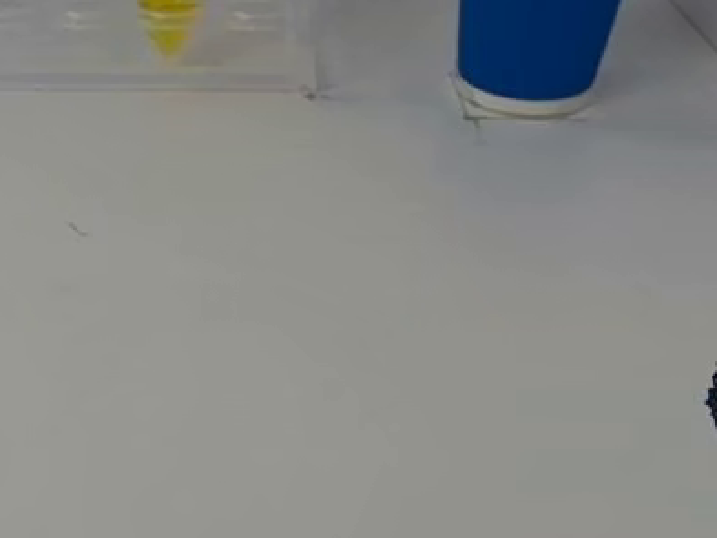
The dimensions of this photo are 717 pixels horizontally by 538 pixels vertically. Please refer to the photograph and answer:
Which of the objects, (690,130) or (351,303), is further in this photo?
(690,130)

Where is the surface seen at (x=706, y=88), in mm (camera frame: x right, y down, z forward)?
(151, -78, 571)

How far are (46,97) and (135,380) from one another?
0.209m

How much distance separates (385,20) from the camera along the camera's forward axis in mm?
619

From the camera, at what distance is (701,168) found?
1.647 feet

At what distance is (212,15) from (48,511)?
29.7 centimetres

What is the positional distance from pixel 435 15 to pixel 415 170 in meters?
0.174

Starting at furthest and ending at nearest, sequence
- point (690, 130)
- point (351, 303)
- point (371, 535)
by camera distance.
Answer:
1. point (690, 130)
2. point (351, 303)
3. point (371, 535)

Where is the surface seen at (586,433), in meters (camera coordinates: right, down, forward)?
(0.064, 0.048, 0.352)

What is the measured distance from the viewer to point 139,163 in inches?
18.49

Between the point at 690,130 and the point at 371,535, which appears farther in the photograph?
the point at 690,130

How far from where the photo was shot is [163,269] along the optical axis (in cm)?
40.5

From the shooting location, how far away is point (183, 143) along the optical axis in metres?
0.488

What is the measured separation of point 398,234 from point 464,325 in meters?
0.060

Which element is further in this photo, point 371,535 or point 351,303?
point 351,303

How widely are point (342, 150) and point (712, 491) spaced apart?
0.217m

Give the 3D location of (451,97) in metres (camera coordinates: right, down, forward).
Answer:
(0.038, -0.073, 0.545)

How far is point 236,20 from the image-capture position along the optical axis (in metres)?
0.548

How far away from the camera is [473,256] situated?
430mm

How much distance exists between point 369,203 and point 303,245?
41 millimetres

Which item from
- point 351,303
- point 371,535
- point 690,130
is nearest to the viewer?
point 371,535

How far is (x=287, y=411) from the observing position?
0.346 m

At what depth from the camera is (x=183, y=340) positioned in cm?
37.1
